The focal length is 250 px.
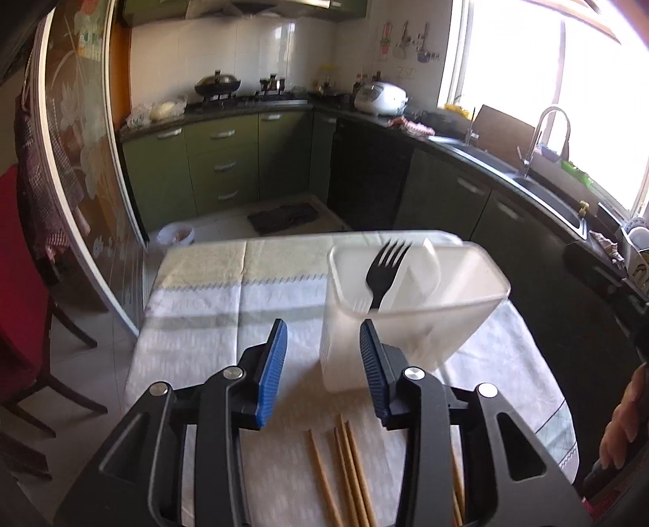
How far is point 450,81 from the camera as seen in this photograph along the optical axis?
1.118 metres

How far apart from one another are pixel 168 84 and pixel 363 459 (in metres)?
2.149

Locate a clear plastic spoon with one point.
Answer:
[428,270]

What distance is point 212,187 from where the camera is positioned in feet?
4.868

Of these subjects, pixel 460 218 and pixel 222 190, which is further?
pixel 222 190

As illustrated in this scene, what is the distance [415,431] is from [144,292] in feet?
4.738

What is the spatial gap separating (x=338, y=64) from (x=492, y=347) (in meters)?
2.286

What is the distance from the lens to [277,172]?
1671 mm

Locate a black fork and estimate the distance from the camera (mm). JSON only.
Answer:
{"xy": [385, 268], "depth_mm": 189}

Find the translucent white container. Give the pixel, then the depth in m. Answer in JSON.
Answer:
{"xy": [414, 324], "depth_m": 0.151}

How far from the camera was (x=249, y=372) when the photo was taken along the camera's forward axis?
0.270 ft

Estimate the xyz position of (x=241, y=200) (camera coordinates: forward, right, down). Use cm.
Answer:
(166.7, -57.7, -46.3)

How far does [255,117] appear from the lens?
1308mm

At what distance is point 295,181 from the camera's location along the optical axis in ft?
5.906

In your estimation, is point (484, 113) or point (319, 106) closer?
point (484, 113)

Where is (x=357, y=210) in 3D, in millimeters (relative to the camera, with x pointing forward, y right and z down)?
(1459, 207, -334)

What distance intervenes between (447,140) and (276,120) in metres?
1.037

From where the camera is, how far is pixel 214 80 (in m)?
1.130

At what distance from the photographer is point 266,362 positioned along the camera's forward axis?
0.284 ft

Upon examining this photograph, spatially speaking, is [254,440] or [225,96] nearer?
[254,440]
